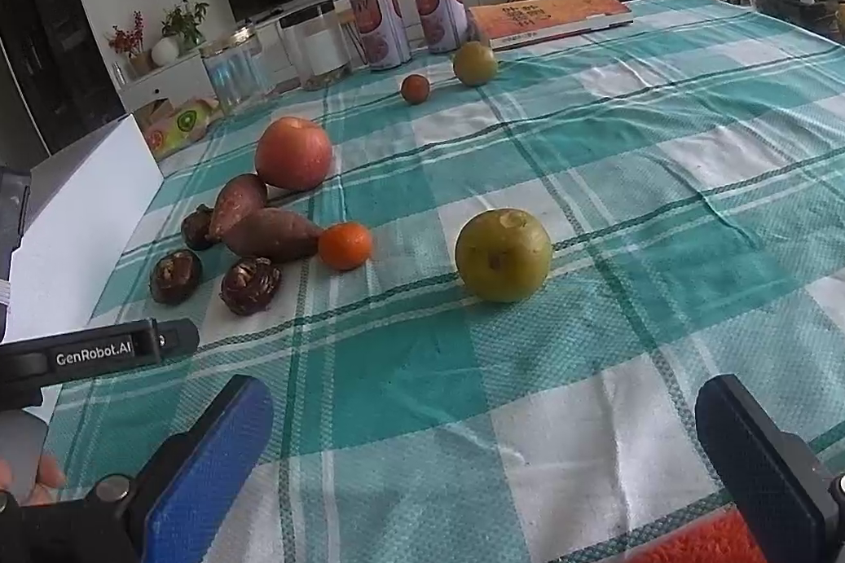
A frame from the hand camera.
**Question:** Grasp planning: width of the yellow-green fruit at column 503, row 248?
**Answer:** 1.9 in

**Question:** Depth estimate for the checked cloth at column 751, row 200, please.
**Answer:** 11.1 in

**Question:** Any idea how far the yellow-green fruit at column 503, row 248 is from the red apple at column 294, row 153?
**Answer:** 9.0 in

